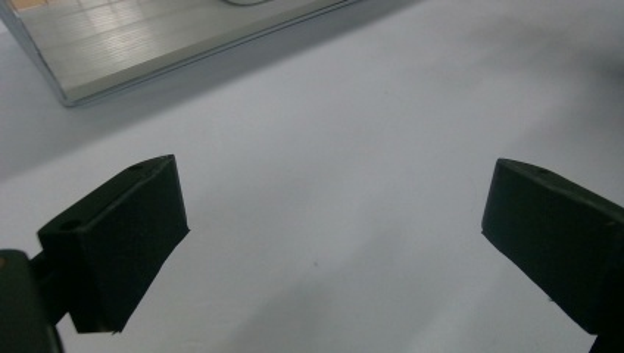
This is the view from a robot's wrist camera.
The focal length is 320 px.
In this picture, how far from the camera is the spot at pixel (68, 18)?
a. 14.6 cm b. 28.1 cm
b. 28.1 cm

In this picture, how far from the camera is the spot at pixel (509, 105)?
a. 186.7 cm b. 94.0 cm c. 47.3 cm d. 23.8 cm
d. 23.8 cm

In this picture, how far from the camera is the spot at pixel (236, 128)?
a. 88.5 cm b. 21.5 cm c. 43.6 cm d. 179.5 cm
b. 21.5 cm

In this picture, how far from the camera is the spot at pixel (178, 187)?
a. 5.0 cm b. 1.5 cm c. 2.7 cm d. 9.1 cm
d. 9.1 cm

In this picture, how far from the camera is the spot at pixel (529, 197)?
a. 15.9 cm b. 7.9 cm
b. 7.9 cm

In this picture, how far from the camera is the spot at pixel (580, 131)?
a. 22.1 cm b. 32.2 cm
a. 22.1 cm

